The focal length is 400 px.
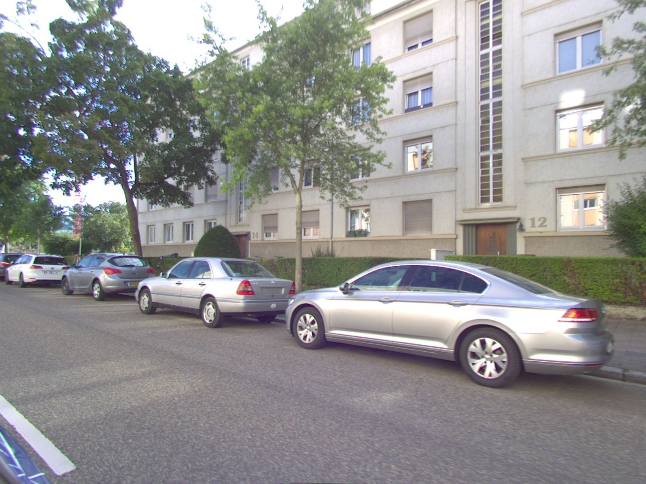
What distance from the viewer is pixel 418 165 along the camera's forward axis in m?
19.9

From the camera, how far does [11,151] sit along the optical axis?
1974 cm

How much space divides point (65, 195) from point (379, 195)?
17.8 m

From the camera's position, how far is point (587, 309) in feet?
13.6

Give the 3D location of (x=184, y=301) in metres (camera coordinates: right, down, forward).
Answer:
(-2.96, 1.23, 8.61)

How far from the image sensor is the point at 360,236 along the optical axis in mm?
21661

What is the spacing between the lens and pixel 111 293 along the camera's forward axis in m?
12.4

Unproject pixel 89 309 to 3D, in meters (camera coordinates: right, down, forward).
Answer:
(-6.82, 1.91, 11.76)

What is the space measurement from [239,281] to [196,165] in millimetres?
15374

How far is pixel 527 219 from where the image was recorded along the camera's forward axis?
53.9ft

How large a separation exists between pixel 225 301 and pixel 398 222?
13.9m

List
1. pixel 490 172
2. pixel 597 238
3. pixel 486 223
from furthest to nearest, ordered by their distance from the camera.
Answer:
pixel 490 172
pixel 486 223
pixel 597 238

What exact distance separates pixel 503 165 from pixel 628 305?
10031 mm

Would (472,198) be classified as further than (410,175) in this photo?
No

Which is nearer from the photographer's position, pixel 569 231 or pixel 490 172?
pixel 569 231

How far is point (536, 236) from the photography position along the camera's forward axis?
16164 mm

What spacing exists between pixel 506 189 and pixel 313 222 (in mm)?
10745

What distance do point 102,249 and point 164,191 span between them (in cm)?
3992

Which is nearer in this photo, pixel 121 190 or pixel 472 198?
pixel 472 198

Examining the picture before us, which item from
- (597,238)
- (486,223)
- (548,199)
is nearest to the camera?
(597,238)

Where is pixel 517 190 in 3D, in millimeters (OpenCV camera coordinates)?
(8124, -2087, 16792)

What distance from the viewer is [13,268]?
61.1ft

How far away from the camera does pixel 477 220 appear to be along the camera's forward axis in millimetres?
17813
